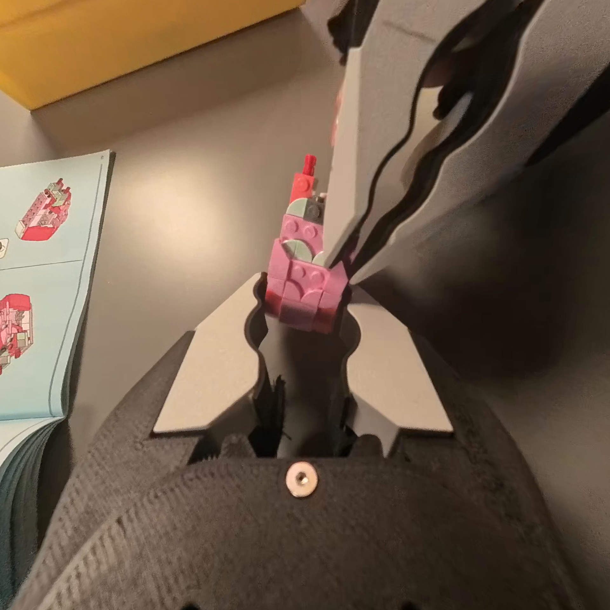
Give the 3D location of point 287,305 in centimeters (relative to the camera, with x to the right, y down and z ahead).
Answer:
(-0.8, 0.0, 11.3)

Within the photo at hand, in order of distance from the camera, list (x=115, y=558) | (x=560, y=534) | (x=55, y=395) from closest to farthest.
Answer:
(x=115, y=558)
(x=560, y=534)
(x=55, y=395)

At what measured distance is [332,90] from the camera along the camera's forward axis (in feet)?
0.660

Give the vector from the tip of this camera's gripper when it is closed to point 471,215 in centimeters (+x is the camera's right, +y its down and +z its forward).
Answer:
(10.4, -4.1, 0.8)

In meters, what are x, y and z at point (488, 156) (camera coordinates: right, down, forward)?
(0.055, -0.045, 0.077)

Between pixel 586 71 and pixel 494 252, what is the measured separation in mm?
97

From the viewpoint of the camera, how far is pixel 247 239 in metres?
0.172

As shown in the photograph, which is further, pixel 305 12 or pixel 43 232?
pixel 305 12

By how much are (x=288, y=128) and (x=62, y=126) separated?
0.199 metres

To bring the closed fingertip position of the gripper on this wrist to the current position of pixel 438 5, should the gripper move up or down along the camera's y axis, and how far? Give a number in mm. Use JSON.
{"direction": "up", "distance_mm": 60}

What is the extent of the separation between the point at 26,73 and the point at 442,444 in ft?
1.200

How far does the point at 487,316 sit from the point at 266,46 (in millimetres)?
280

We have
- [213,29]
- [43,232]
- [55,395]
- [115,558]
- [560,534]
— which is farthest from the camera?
[213,29]

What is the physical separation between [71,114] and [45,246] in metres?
0.130

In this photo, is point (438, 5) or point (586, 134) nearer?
point (438, 5)

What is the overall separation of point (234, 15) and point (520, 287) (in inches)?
12.03

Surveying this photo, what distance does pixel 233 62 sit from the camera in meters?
0.222

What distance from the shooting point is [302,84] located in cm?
20.6

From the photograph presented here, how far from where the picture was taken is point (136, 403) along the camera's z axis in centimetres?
6.8

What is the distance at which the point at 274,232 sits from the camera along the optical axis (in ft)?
0.561

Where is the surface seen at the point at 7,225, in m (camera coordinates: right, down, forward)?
(-0.225, -0.060, 0.194)

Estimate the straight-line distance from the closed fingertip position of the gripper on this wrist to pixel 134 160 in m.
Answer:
0.174

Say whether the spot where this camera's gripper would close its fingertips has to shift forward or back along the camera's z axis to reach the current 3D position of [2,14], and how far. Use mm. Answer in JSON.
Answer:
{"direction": "forward", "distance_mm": 21}

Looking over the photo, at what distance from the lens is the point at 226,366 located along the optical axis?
7.9cm

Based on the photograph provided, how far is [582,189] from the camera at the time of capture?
158 millimetres

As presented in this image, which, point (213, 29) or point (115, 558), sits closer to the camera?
point (115, 558)

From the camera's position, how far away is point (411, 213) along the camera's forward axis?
0.086 metres
